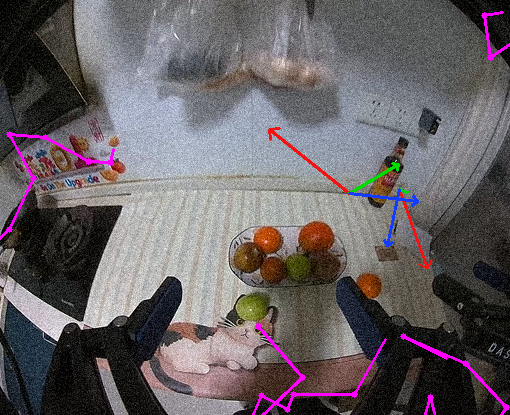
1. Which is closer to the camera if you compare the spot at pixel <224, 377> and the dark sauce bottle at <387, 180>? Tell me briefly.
The spot at pixel <224, 377>, I think.
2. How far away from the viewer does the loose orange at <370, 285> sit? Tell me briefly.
Maybe 370 millimeters.
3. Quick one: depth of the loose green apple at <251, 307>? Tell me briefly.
346 millimeters.
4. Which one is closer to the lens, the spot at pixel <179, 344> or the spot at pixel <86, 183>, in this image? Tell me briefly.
Closer: the spot at pixel <179, 344>
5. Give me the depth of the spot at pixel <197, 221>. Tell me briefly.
Close to 545 millimeters.
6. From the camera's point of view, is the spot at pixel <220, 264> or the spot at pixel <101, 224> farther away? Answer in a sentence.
The spot at pixel <101, 224> is further.
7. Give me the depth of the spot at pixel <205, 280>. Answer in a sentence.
That's 431 millimeters.
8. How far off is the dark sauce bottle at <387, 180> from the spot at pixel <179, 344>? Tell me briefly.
678 millimeters
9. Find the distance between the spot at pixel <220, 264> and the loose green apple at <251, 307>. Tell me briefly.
Close to 147 millimeters.
